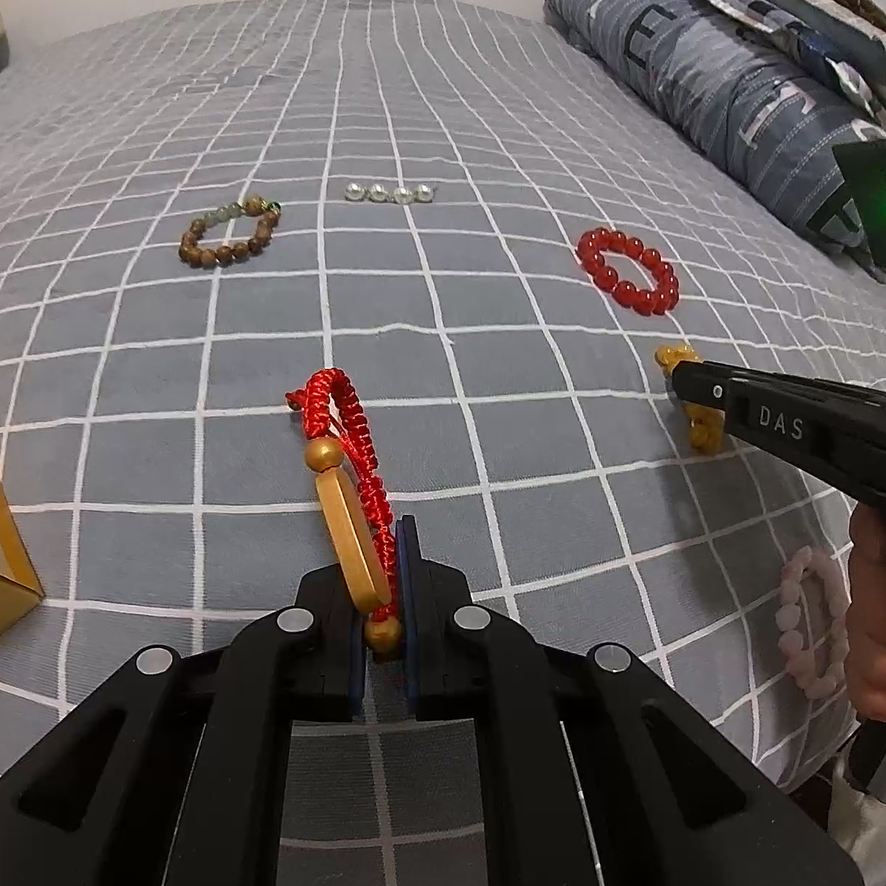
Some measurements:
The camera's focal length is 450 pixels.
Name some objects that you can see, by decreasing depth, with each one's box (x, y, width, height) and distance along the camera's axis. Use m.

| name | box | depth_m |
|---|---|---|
| pearl hair clip | [344, 182, 91, 23] | 0.247 |
| red bead bracelet | [576, 227, 103, 88] | 0.236 |
| brown bead bracelet | [178, 194, 103, 73] | 0.224 |

